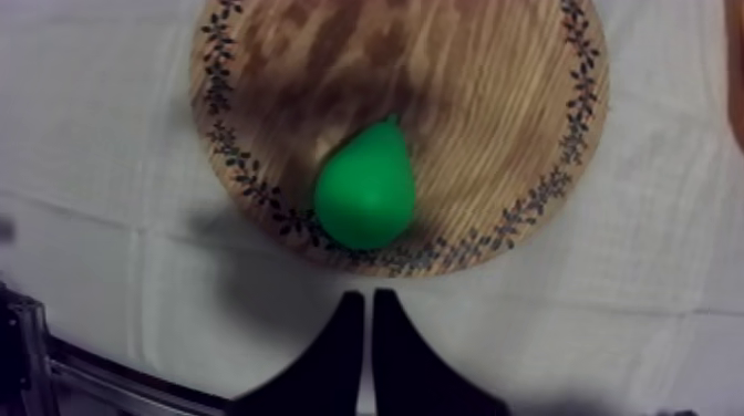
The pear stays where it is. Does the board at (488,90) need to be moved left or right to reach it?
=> left
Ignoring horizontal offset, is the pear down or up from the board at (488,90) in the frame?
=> down
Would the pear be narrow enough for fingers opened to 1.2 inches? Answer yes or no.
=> no
